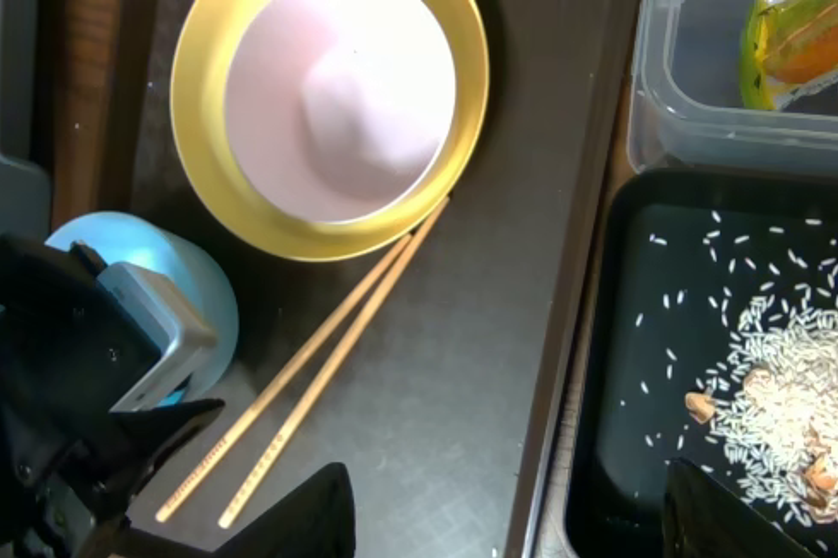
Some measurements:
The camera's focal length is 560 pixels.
<question>Robot self-check: advance 0.4 m in gripper direction; still short of the white bowl seen at [341, 86]?</question>
<answer>No</answer>
<question>Robot self-check: advance 0.11 m in gripper direction; still short of the yellow plate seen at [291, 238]?</question>
<answer>Yes</answer>
<question>Robot self-check: advance 0.12 m in gripper direction; still short of the light blue bowl seen at [117, 233]?</question>
<answer>Yes</answer>
<question>Robot self-check: advance 0.1 m in gripper direction; still short of the black tray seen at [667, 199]?</question>
<answer>Yes</answer>
<question>Hey, is the hand aimed at the white bowl seen at [341, 86] to within about 0.05 m?</question>
<answer>No</answer>
<question>Need to align with the black tray: what's my horizontal and vertical correction in metres? Round it.</question>
<answer>Right by 0.08 m, then up by 0.00 m</answer>
<question>Do we move right or left to line up with the light blue bowl seen at [117, 233]?</question>
<answer>Left</answer>
